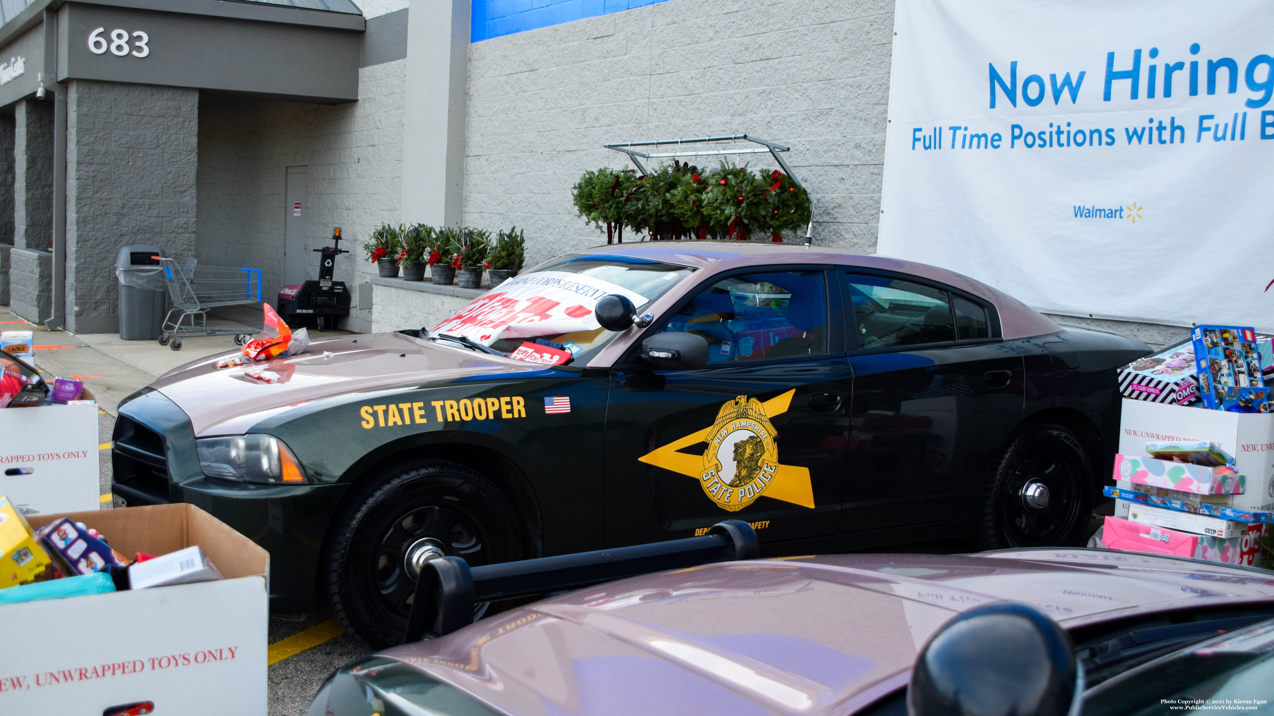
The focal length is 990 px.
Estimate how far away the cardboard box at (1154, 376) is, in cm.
429.7
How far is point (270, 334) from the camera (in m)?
4.305
